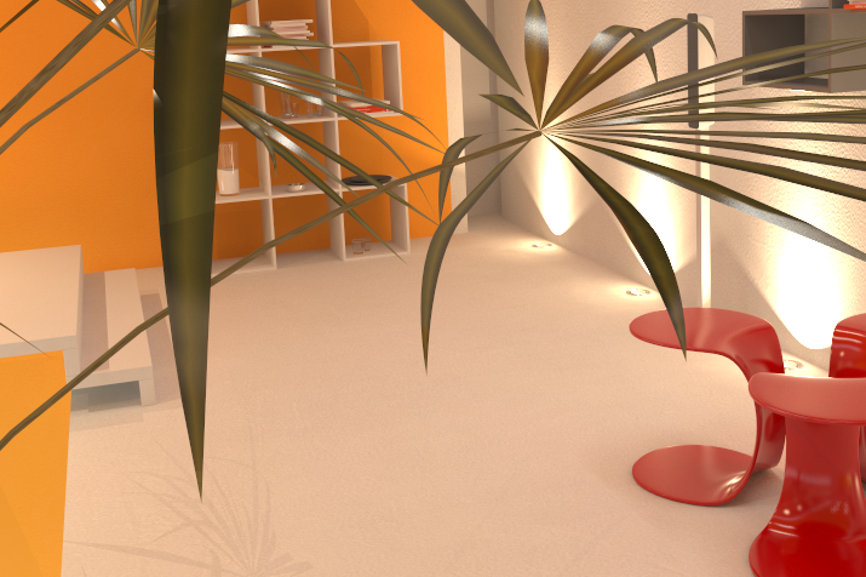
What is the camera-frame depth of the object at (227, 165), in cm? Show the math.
Edge pixels: (226, 142), (229, 195)
Actual size across the view ≈ 29.5 cm
Size in the image = √((229 − 226)² + (195 − 142)²) = 53 px
Focal length ≈ 1070 px
Distance from the camera = focal length × actual size / size in the image = 1070 × 29.5 / 53 = 595.6 cm
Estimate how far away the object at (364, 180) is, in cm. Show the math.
Edge pixels: (343, 181), (391, 180)
Actual size across the view ≈ 27.7 cm
Size in the image = √((391 − 343)² + (181 − 180)²) = 48 px
Distance from the camera = focal length × actual size / size in the image = 1070 × 27.7 / 48 = 617.5 cm
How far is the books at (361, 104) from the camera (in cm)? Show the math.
Edge pixels: (339, 102), (389, 103)
Actual size across the view ≈ 28.4 cm
Size in the image = √((389 − 339)² + (103 − 102)²) = 50 px
Distance from the camera = focal length × actual size / size in the image = 1070 × 28.4 / 50 = 607.8 cm
